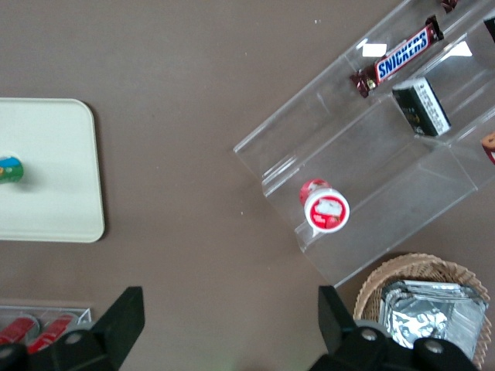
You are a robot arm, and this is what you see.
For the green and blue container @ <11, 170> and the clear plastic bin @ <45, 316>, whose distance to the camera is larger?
the clear plastic bin

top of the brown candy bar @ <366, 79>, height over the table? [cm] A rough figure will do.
~5 centimeters

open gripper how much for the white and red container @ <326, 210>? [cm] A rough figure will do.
~5 centimeters

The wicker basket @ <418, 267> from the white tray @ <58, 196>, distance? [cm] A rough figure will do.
~68 centimeters

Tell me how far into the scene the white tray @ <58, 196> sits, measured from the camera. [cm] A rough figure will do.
~56 centimeters

